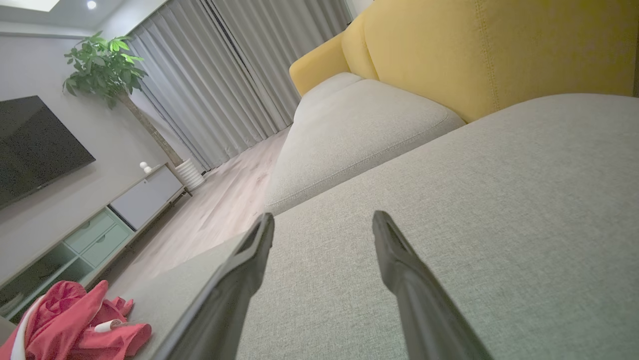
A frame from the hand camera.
What depth would a depth sensor at the camera report for pixel 388,145 (meters)? No need to be exact. 0.6 meters
What depth would a depth sensor at the camera report for pixel 154,234 (meters)? No need to be exact. 2.4 meters
What depth would a depth sensor at the camera report for pixel 105,71 (meters)? No need to be exact. 2.5 meters
What depth would a depth sensor at the camera report for pixel 409,203 (meters)? No need to be exact. 0.3 meters
What depth would a depth sensor at the camera report for pixel 187,187 (meters)? No need to be exact. 3.1 meters
What depth would a depth sensor at the camera report for pixel 304,95 (meters)? No need to be exact. 2.5 meters
what is distance between pixel 409,203 and pixel 388,145
Report lengths in meters. No need to be exact. 0.3 meters
Does pixel 422,304 lie beyond 0.2 meters of the camera? no
